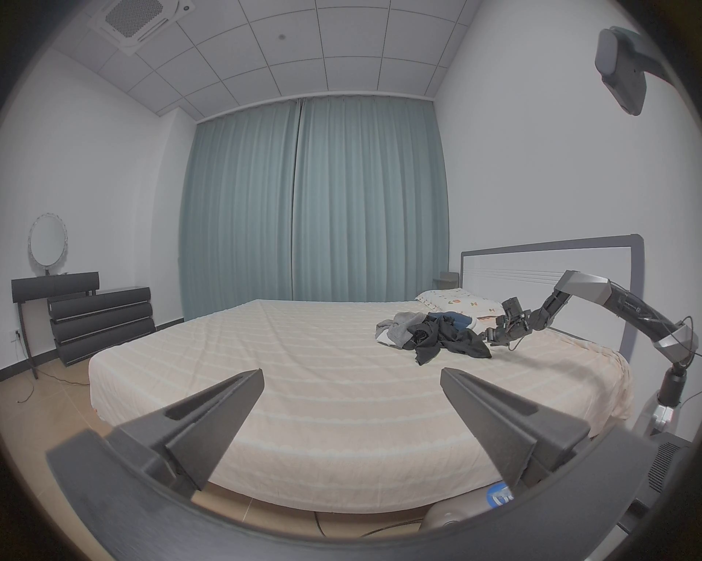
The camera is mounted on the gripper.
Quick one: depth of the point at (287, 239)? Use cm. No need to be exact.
193 cm

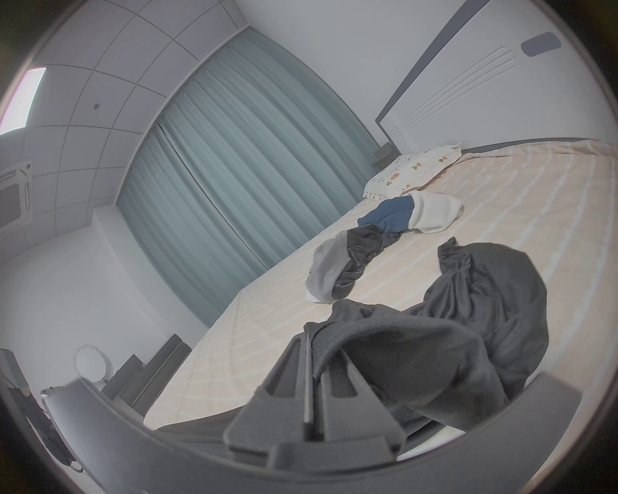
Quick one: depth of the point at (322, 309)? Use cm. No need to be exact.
43 cm

